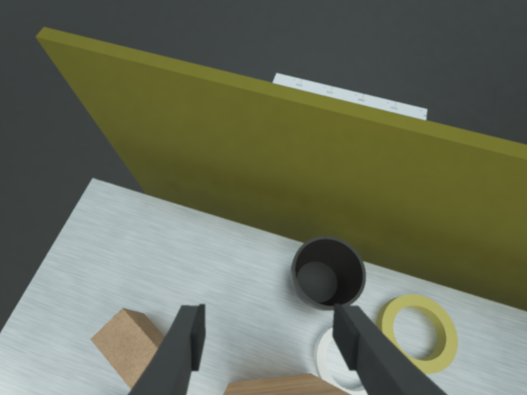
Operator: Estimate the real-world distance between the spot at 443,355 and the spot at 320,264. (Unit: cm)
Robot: 21.1 cm
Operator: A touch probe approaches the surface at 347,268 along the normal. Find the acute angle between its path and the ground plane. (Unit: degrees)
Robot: 10°
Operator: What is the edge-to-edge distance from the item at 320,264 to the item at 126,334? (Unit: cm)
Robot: 18.6 cm
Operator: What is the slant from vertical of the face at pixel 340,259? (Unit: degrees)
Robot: 11°
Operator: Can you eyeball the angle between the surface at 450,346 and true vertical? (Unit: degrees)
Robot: 89°
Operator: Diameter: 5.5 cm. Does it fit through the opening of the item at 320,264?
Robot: yep
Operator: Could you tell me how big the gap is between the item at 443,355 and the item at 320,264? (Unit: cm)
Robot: 5.9 cm
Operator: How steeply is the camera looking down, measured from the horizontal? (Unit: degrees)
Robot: 64°
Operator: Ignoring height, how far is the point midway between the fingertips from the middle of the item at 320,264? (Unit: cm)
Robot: 13.2 cm
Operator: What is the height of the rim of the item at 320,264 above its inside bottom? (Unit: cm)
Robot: 8.1 cm
